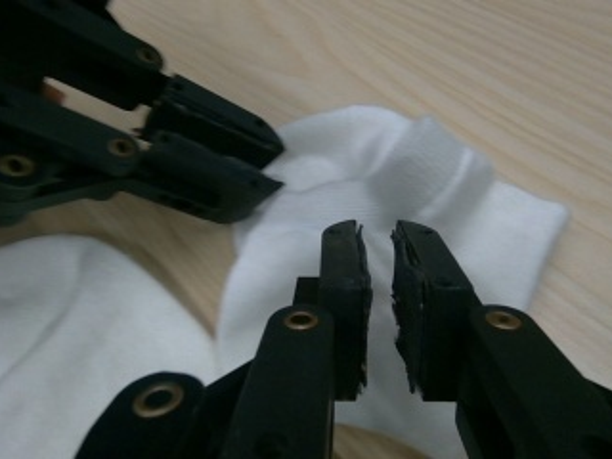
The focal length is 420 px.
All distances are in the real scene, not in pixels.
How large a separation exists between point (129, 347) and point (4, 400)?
3.9 centimetres

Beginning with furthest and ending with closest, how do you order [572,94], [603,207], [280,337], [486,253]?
[572,94]
[603,207]
[486,253]
[280,337]

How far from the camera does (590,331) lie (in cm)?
11.5

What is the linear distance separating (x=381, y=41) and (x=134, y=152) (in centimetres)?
12.4

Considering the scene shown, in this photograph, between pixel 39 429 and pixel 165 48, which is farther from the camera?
pixel 165 48

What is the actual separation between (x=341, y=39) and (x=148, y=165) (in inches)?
4.47

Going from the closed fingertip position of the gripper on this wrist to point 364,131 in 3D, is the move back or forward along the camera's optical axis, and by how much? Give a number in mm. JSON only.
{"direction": "forward", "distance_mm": 23}

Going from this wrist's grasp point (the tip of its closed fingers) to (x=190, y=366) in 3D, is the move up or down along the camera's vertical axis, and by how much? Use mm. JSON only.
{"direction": "down", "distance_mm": 31}

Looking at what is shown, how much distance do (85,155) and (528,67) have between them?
16.4cm

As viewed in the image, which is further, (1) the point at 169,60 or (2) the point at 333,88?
(1) the point at 169,60

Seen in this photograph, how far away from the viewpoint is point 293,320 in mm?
68

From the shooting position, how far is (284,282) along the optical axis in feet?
0.34

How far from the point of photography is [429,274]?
2.83 inches

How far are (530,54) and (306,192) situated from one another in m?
0.12

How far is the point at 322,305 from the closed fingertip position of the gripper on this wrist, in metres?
0.04

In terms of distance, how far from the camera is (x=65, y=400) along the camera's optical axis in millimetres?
125

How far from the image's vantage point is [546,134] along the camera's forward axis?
0.485ft

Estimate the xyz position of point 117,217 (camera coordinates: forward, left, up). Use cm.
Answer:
(15.5, 6.7, 0.4)

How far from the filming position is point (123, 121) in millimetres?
177

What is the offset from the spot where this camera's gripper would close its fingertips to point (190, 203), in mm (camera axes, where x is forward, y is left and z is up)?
(14, 52, 14)

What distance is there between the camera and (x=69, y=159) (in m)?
0.10

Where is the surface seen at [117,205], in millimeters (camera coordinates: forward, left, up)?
(157, 68, 9)

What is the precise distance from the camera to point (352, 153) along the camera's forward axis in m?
0.14

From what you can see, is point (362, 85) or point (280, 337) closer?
point (280, 337)

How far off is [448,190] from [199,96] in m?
0.08

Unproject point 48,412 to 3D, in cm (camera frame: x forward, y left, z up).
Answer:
(12.4, 7.3, -5.2)

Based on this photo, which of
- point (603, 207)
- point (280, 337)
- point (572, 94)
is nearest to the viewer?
point (280, 337)
